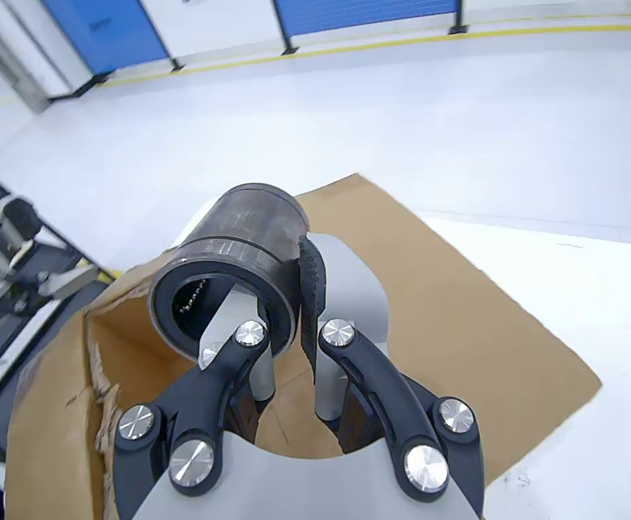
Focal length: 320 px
[request] In three-dimensional space, how far apart are the point at (79, 217) and the point at (139, 193)?
[reply] Best guess: 41 centimetres.
[request] What is the depth value of the point at (139, 193)?
[reply] Estimated at 202 centimetres.
[request] The point at (79, 217) is how far from the camera?
[reply] 203 centimetres or so.
[request] At what distance from the camera does the point at (548, 88) appear?
[reply] About 163 centimetres.
[request] In this image, which is closer: the point at (227, 64) or the point at (605, 6)?
[reply] It's the point at (605, 6).
[request] For the log: distance between the point at (548, 88) and the point at (464, 461)?
[reply] My estimate is 222 centimetres.
[request] How far are the point at (312, 70) and the point at (227, 64) from each other?
[reply] I get 106 centimetres.
